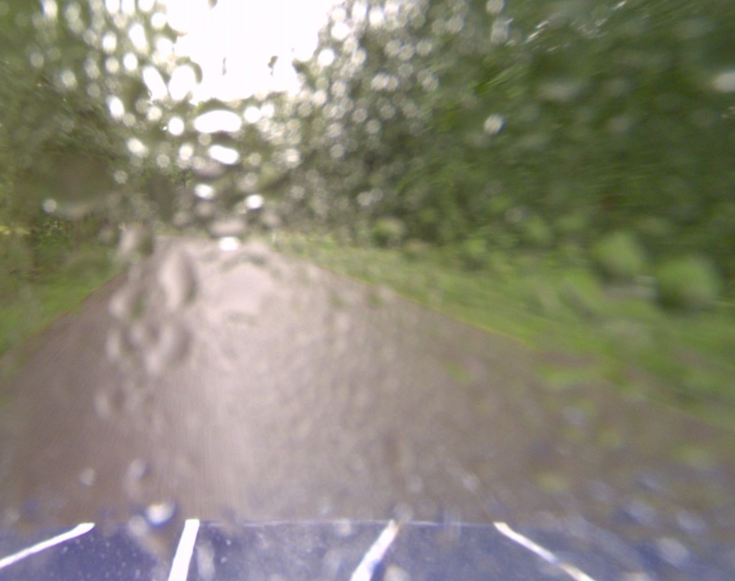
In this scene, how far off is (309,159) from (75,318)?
2173 cm

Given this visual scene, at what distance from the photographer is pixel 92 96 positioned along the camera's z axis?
1041 centimetres

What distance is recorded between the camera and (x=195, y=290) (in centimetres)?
1293

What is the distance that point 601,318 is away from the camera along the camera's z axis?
28.9 feet

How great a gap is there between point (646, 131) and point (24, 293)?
1407 cm

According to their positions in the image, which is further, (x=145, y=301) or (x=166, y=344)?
(x=145, y=301)

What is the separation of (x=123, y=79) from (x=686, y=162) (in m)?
11.1

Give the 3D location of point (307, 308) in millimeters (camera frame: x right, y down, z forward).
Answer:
(-1158, 328, 10949)

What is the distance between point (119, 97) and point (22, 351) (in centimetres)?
707

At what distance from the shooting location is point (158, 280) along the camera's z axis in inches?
594

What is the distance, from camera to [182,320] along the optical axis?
9.33 metres

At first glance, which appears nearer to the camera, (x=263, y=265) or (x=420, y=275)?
(x=420, y=275)

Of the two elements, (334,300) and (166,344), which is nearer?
(166,344)

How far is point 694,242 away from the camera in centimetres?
1406

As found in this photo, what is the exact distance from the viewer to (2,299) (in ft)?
37.1

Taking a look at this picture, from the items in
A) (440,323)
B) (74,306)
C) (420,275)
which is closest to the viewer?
(440,323)

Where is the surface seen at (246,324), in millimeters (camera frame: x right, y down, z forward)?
(-1871, 545, 9062)

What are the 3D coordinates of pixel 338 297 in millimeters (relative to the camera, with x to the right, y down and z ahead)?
(-721, 136, 12739)

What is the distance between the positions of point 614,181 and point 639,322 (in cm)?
781

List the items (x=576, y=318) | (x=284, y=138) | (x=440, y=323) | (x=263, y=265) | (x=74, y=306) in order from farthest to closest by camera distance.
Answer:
(x=284, y=138)
(x=263, y=265)
(x=74, y=306)
(x=440, y=323)
(x=576, y=318)

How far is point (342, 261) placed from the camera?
16.6 m

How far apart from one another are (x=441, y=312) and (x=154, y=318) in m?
4.88

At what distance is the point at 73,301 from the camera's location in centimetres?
1167
